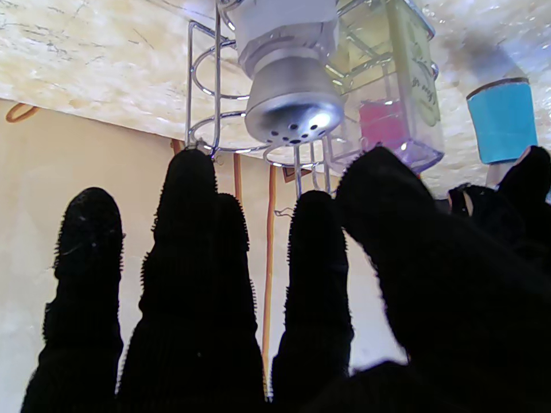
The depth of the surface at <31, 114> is 26.4 centimeters.
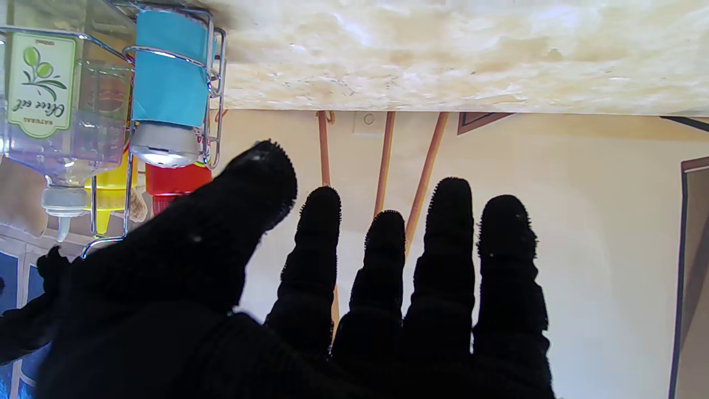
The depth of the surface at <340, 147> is 43.3 centimeters.
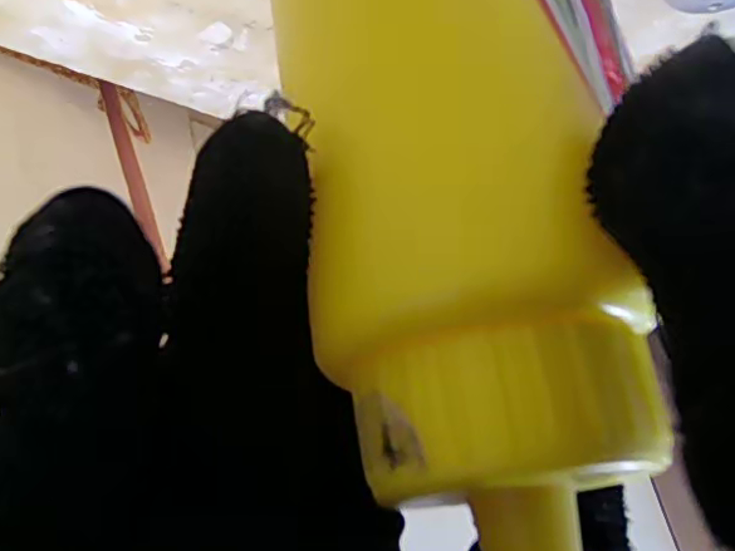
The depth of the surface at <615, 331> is 8.7 centimeters.
